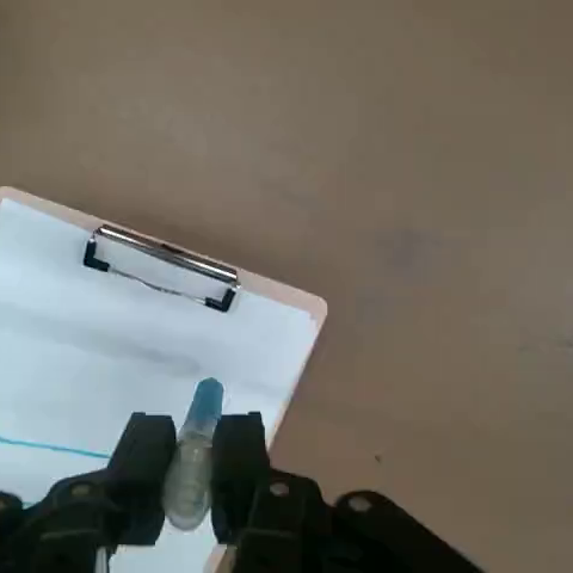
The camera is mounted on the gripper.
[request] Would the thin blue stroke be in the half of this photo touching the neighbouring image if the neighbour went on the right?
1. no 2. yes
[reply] 1.
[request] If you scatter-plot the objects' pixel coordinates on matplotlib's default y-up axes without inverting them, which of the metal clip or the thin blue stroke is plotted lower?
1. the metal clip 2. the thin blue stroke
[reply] 1.
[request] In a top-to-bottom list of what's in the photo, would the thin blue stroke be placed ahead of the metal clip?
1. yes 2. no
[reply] 2.
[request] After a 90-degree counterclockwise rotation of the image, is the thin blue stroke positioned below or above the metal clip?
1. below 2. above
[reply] 1.
